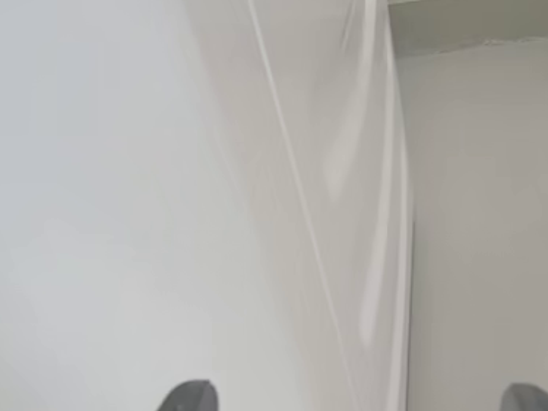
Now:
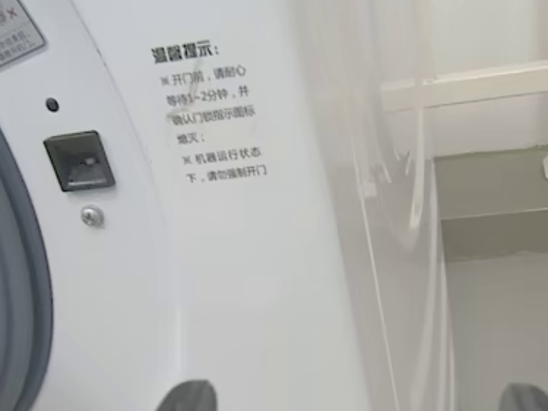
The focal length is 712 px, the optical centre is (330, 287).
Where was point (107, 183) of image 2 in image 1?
out of view
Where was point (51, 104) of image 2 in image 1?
out of view
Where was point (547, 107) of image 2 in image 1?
out of view
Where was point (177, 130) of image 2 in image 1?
out of view
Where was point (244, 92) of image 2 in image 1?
out of view
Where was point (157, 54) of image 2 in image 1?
out of view
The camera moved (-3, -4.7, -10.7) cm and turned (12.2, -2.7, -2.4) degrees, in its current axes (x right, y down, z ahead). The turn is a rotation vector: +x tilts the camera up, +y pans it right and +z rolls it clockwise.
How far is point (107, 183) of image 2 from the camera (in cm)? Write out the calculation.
Same point in image 1: out of view, so can't triangulate
Depth ≈ 25.5 cm
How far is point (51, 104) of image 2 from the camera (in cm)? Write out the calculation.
Same point in image 1: out of view, so can't triangulate
Depth ≈ 24.4 cm
